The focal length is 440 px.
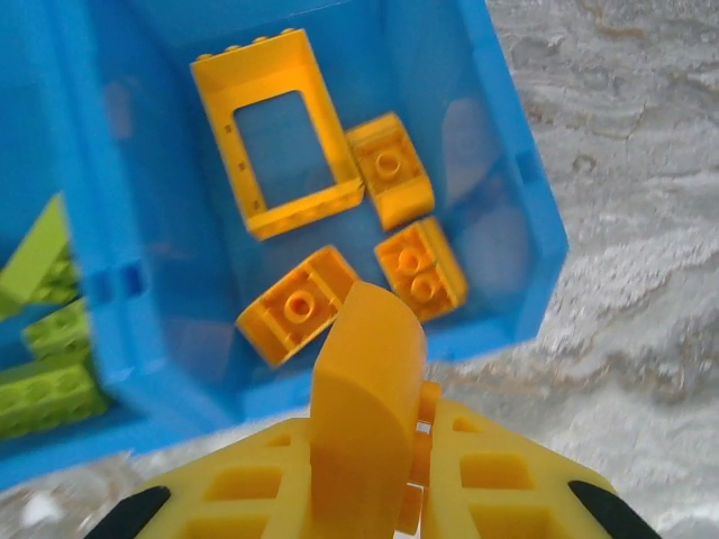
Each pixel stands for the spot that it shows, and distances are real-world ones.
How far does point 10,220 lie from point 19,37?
0.102 m

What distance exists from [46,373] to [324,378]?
21.9 centimetres

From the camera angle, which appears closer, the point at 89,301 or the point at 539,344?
the point at 89,301

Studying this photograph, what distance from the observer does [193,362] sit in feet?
0.529

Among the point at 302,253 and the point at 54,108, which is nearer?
the point at 54,108

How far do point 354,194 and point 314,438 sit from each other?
7.09 inches

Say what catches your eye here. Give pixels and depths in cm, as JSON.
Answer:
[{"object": "long bright blue plastic bin", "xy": [522, 258], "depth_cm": 16.9}, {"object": "orange curved plastic brick", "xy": [365, 359], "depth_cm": 6.9}]

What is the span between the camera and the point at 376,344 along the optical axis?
74 mm

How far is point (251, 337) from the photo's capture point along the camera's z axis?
0.219 m

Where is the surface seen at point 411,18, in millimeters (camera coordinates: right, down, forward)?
(25, -124, 214)

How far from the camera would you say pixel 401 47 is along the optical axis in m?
0.241

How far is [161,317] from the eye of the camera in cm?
14.7

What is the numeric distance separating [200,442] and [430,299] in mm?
154

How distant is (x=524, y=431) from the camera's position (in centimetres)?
25.2

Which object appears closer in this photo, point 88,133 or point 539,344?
point 88,133

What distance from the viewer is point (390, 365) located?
72 mm

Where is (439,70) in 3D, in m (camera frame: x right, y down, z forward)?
(0.035, -0.090, 0.196)

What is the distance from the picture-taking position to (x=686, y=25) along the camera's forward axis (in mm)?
279
